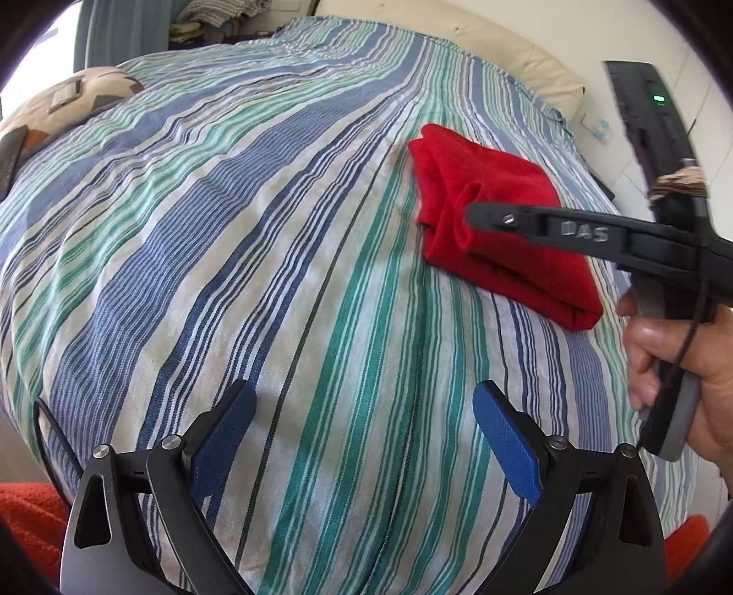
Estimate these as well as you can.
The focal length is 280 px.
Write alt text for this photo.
A hand holds a black gripper device over a bed where a folded cloth lies.
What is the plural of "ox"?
oxen
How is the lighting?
bright, natural-looking indoor light
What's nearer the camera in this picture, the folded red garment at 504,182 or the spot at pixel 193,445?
The spot at pixel 193,445
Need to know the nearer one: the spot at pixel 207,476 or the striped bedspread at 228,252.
The spot at pixel 207,476
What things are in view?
bed, striped cover, red cloth, hand, black grippers
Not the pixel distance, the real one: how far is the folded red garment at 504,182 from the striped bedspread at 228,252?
252 millimetres
